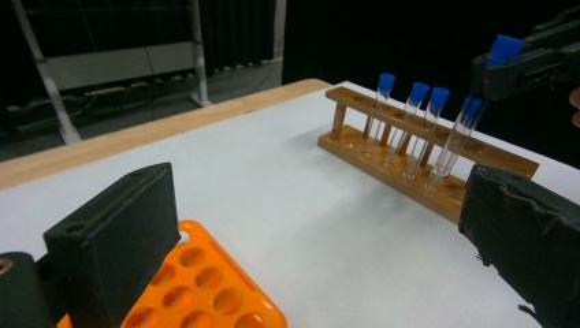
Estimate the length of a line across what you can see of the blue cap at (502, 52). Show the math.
Real size ≈ 1.6 cm
Edges: (491, 46), (512, 57)
Size in pixels = √((512 - 491)² + (57 - 46)²) = 24 px
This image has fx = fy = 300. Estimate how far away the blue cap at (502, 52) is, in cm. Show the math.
Depth = focal length × real size / size in pixels = 300 × 1.6 / 24 = 20.0 cm
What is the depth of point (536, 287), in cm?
6.5
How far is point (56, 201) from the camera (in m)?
0.310
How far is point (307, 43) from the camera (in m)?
1.431
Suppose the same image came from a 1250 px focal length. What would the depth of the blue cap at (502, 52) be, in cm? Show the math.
Depth = focal length × real size / size in pixels = 1250 × 1.6 / 24 = 83.3 cm
